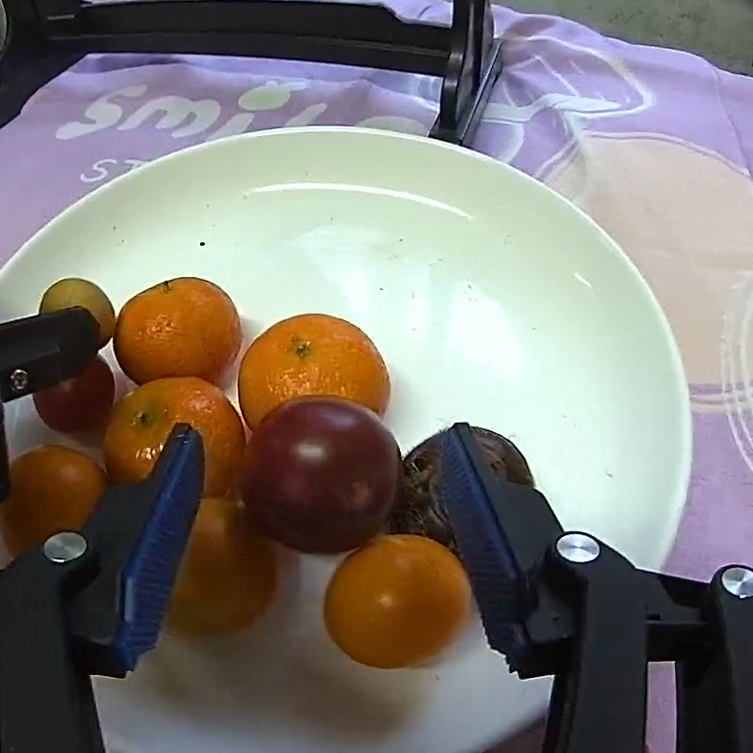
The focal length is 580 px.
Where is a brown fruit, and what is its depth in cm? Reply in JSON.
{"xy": [421, 486], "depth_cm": 14.7}
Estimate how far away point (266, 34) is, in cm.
33.7
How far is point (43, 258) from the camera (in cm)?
22.4
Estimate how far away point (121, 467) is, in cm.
15.0
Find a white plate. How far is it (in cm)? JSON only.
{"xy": [416, 233], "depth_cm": 24.0}
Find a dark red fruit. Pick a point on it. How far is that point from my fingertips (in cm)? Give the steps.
Where the fingertips would meet: at (329, 450), depth ~ 12.9 cm
Dark red fruit: at (319, 475), depth ~ 12.3 cm
Ahead = object depth - fingertip depth = 12.3 - 12.9 = -0.6 cm
Right of the fingertips ~ -0.2 cm
Down from the fingertips ~ 0.4 cm
Straight-line distance = sqrt(ahead**2 + right**2 + down**2) = sqrt((-0.6)**2 + (-0.2)**2 + 0.4**2) = 0.7 cm
